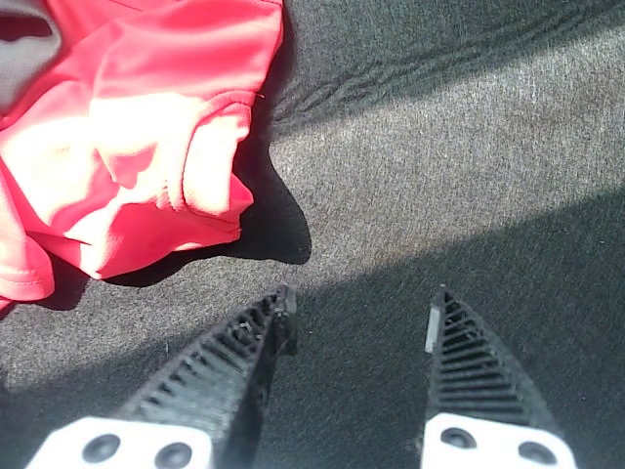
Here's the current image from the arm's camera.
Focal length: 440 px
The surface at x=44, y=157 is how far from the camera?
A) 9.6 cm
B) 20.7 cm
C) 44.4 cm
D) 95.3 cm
B
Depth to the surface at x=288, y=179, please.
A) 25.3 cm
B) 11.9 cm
A
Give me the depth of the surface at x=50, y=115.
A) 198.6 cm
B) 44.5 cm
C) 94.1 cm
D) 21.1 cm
D
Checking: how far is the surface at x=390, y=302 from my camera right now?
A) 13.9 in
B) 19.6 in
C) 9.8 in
C
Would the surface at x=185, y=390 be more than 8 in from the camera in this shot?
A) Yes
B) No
B
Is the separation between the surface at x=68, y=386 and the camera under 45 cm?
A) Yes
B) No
A
